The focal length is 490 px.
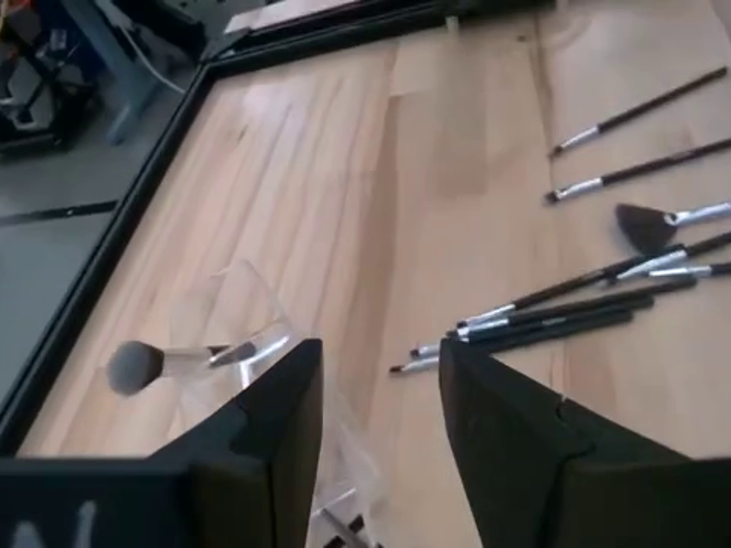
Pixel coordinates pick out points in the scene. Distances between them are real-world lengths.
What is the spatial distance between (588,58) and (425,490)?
1.271ft

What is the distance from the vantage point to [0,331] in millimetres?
1873

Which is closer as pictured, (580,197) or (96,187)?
(580,197)

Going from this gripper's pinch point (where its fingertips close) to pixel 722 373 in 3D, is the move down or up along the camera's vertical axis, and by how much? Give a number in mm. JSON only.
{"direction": "down", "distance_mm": 30}

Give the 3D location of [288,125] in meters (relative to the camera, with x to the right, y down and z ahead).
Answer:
(-0.082, -0.157, 0.519)

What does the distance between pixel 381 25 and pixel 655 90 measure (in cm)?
30.2

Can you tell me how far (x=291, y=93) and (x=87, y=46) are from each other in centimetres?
301.9

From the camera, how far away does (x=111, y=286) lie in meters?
0.443

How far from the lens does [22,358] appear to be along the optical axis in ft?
5.694

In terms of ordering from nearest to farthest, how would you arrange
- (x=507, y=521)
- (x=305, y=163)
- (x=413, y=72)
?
(x=507, y=521), (x=305, y=163), (x=413, y=72)

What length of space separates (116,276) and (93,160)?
2.471m

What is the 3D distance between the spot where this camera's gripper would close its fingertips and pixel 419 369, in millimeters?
202

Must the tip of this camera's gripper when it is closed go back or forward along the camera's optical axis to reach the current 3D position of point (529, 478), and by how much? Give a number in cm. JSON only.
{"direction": "back", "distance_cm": 4.2}

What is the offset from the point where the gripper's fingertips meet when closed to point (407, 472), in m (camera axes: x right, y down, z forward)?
(0.018, 0.089, 0.160)

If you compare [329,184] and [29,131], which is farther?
[29,131]

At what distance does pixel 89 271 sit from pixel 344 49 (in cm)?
37.9

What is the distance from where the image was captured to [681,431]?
24.5cm

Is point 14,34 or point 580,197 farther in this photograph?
point 14,34

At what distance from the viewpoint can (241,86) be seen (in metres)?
0.610

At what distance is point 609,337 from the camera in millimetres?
284

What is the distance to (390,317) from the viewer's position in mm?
335

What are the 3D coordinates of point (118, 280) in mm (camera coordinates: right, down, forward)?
(-231, 6, 445)

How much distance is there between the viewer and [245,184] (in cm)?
47.8

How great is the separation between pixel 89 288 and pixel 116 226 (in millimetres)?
71

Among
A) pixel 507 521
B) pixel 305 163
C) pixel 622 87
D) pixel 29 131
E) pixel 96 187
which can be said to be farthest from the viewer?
pixel 29 131

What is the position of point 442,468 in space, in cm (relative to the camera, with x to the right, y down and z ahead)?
(4.1, 10.4, 26.6)

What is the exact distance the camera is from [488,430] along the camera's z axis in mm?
79
